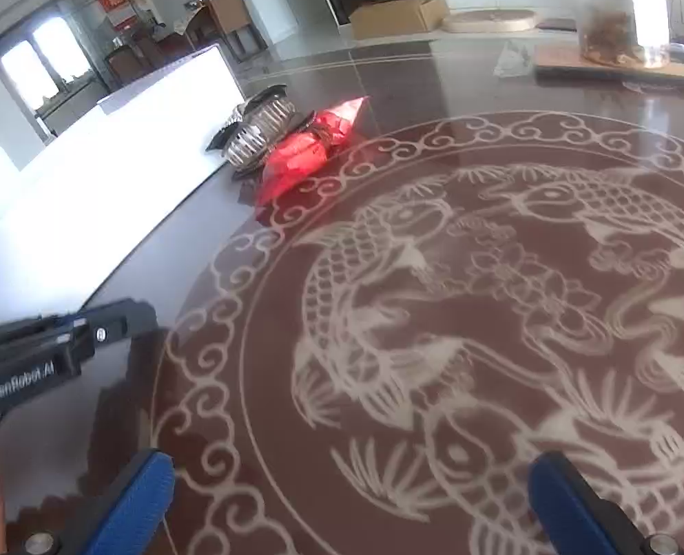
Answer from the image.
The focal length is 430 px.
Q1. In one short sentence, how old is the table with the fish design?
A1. The age of the table cannot be determined from the photo.

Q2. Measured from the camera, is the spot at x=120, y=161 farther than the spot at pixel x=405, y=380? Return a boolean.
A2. true

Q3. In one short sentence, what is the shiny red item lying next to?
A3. The shiny red item is lying next to a silver and black striped item.

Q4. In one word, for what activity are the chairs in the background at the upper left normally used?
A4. Sitting

